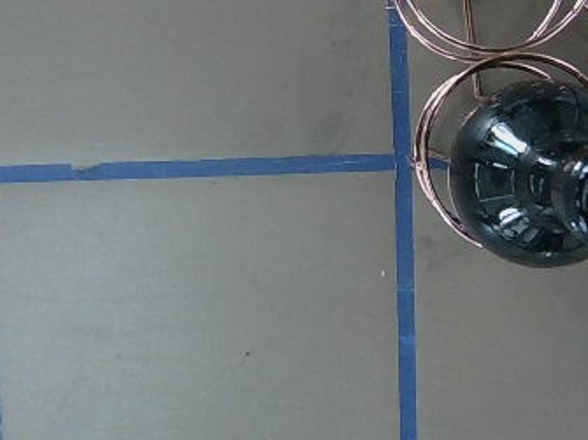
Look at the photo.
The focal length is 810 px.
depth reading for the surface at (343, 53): 453 mm
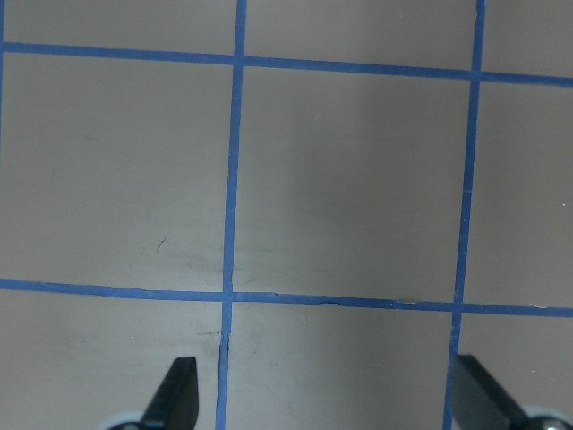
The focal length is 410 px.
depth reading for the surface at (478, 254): 433 mm
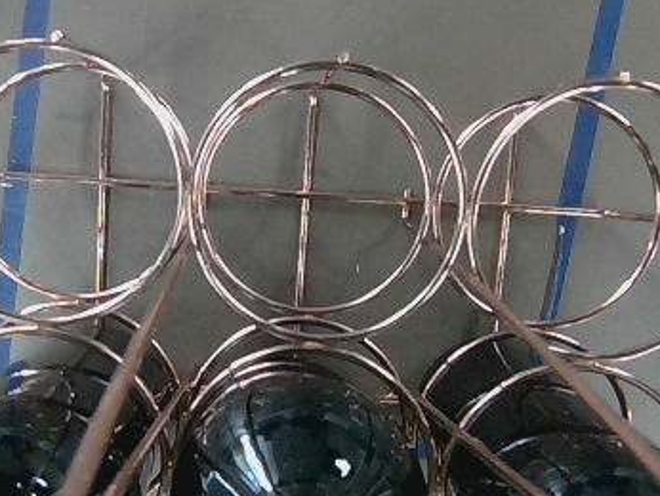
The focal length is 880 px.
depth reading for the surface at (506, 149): 389 mm
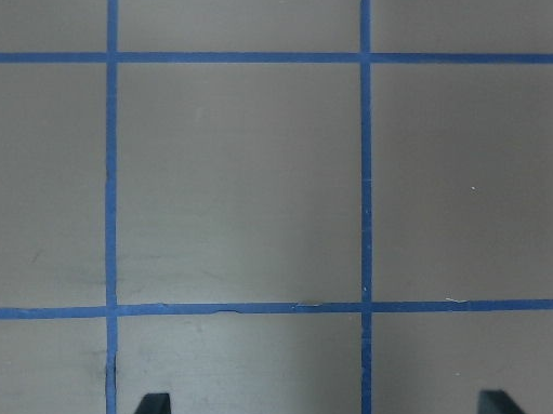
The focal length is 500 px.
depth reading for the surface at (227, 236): 477 mm
